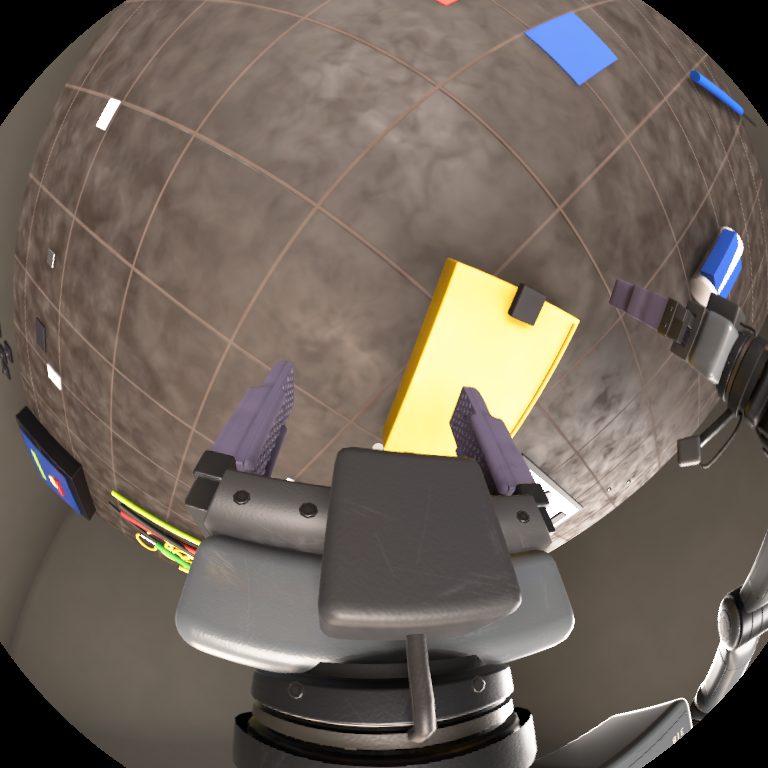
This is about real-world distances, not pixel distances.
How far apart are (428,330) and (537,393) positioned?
13.5cm

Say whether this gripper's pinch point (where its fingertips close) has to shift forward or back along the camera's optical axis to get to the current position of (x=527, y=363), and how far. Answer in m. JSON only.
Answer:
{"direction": "forward", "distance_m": 0.083}

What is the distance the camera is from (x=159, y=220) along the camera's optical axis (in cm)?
18.3

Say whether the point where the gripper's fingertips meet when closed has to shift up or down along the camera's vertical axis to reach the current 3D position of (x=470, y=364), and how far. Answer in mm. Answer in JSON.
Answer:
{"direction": "up", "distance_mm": 24}

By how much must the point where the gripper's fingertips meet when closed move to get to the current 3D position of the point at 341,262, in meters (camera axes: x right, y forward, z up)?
(-0.033, 0.067, 0.112)

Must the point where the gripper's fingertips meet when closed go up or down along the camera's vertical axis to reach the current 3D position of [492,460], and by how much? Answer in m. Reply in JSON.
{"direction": "down", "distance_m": 0.025}

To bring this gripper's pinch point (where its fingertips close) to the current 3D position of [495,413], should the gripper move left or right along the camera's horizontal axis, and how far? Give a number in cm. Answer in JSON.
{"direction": "right", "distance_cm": 11.9}

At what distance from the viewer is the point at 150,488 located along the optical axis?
1.327 ft

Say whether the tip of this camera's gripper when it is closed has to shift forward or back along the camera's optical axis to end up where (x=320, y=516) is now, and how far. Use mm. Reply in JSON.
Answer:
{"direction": "back", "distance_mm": 96}

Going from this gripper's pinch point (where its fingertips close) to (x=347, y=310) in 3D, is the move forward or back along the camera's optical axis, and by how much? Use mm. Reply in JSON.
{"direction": "forward", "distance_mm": 90}

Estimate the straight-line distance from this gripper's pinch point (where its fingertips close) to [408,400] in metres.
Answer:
0.10

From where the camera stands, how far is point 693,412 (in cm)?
35.1

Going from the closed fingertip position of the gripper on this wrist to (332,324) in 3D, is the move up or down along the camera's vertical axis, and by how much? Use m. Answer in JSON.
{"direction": "up", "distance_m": 0.062}

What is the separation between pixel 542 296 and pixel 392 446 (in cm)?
20.6

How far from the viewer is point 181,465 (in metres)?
0.36

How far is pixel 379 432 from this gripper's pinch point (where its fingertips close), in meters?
0.17

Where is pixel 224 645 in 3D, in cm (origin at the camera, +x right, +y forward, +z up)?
(-3.0, 2.9, -4.9)

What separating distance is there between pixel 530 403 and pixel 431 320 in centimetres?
14.0

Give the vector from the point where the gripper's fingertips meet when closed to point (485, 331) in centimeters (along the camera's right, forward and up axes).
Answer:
(9.1, 6.6, 5.1)

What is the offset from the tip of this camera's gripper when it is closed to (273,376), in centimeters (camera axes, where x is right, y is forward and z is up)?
(-5.0, -2.9, 1.0)
